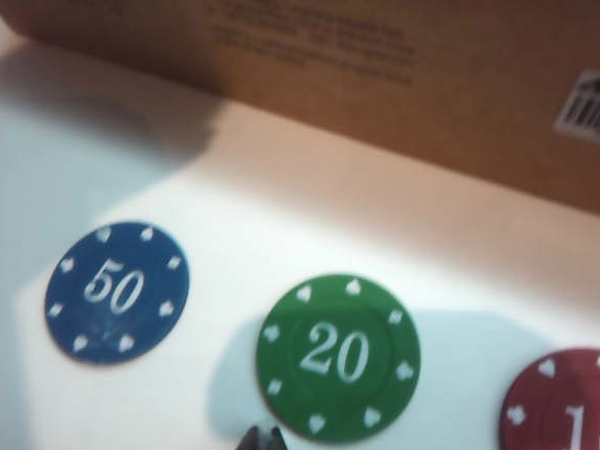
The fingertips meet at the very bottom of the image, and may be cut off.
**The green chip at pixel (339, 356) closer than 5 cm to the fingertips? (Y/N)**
Y

